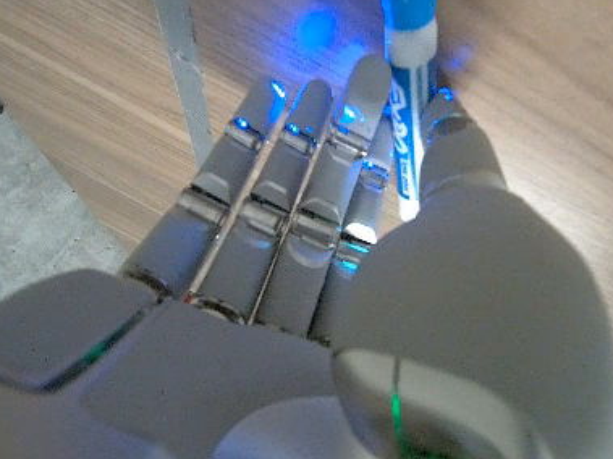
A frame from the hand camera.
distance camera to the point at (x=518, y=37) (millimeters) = 126
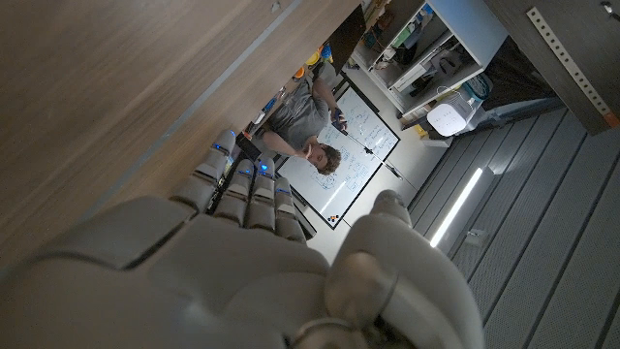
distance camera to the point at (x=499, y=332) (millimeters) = 1202
